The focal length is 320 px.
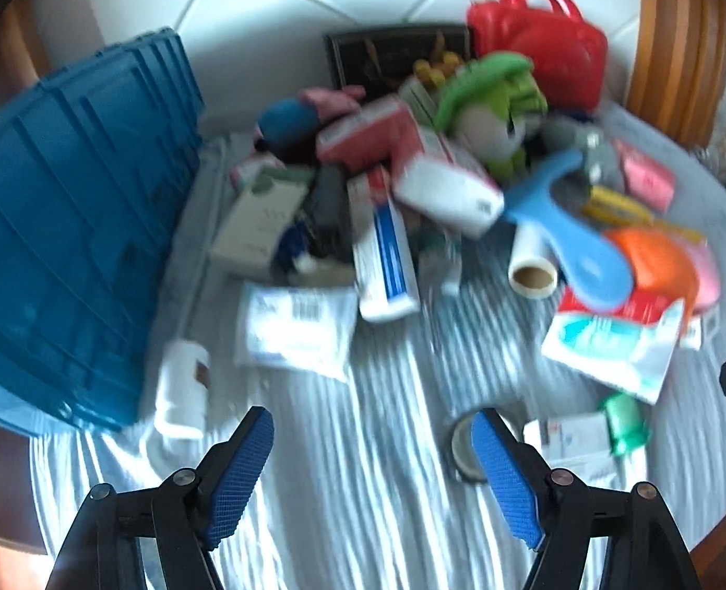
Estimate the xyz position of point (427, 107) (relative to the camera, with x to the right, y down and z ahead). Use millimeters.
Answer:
(78, -236, 348)

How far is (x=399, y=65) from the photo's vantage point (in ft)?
1.616

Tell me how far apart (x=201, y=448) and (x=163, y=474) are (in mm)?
48

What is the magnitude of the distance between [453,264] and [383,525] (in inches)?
8.26

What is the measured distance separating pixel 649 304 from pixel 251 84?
0.773 metres

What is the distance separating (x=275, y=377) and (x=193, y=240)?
0.809 ft

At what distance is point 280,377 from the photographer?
260 mm

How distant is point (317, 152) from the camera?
1.117 ft

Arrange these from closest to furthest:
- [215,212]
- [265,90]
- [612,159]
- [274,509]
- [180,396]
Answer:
[274,509]
[180,396]
[612,159]
[215,212]
[265,90]

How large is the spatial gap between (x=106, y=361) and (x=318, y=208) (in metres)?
0.217

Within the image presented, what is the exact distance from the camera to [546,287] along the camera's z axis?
256 mm

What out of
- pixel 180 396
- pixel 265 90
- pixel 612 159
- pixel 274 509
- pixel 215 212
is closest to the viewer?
pixel 274 509

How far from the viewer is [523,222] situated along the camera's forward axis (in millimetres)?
269

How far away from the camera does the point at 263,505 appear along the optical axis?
0.634ft

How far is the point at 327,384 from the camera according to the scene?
9.88 inches

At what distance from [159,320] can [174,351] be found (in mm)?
116

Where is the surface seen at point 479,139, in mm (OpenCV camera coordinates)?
(127, -177, 313)

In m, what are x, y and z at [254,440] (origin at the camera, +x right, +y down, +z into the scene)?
(-0.036, 0.046, 0.092)

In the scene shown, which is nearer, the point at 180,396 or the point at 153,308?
the point at 180,396

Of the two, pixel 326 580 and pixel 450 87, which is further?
pixel 450 87

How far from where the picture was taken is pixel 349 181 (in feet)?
1.030

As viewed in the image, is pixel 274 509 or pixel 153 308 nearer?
pixel 274 509

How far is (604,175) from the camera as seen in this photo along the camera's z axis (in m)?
0.308
